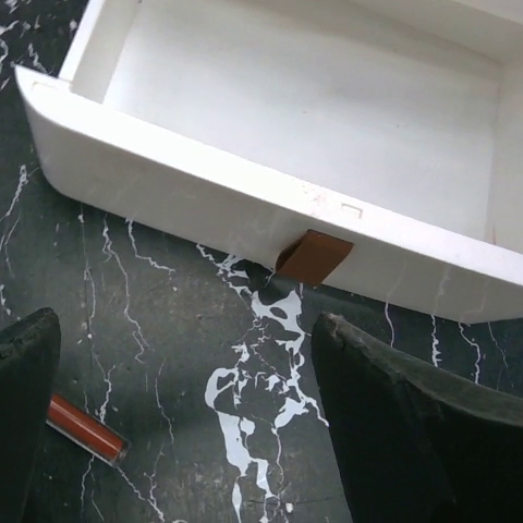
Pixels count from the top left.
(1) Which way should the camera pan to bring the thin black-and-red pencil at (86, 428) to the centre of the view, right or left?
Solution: left
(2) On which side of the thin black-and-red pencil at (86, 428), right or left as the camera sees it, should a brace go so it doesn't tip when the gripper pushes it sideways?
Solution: left
